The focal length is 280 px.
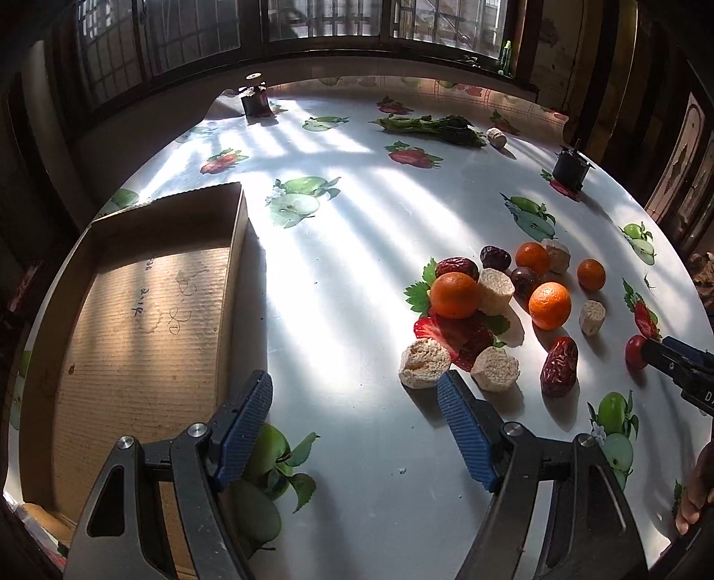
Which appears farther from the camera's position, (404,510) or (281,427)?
(281,427)

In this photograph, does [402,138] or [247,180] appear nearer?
[247,180]

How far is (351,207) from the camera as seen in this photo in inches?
9.85

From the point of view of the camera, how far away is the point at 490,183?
0.980ft

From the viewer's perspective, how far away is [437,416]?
143 mm

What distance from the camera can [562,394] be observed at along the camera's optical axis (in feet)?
0.43

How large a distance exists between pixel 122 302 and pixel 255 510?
0.656 feet

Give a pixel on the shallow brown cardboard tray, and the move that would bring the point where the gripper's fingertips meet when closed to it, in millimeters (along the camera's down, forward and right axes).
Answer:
(134, 312), offset (-25, 41, -182)

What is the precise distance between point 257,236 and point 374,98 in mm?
494

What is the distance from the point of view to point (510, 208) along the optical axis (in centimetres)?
26.8

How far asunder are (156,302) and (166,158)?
1.067ft

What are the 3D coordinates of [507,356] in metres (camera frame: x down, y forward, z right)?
(0.034, 0.147, 0.092)

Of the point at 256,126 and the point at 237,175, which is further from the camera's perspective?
the point at 256,126

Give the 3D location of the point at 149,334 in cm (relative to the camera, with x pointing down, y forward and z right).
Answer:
(2.6, 16.1, -15.4)

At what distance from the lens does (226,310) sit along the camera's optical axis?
0.15 m

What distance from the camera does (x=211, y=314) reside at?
17.6 centimetres

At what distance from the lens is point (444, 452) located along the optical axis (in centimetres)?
13.0

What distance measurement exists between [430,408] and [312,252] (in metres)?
0.14
